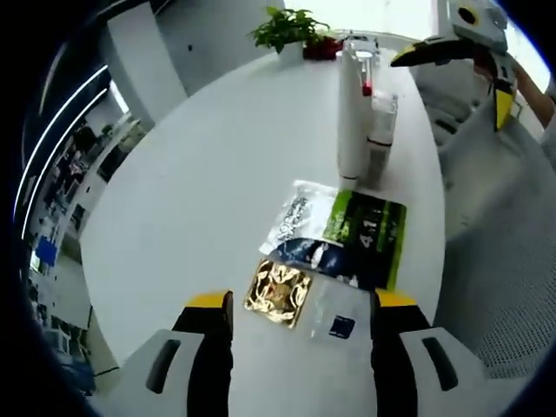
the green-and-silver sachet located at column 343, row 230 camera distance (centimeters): 21.2
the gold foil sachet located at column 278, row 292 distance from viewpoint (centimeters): 19.1
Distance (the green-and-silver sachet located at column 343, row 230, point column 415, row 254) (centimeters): 9.5
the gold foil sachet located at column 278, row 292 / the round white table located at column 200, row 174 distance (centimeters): 28.0
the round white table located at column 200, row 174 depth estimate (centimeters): 33.2
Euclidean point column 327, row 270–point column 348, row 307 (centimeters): 4.8
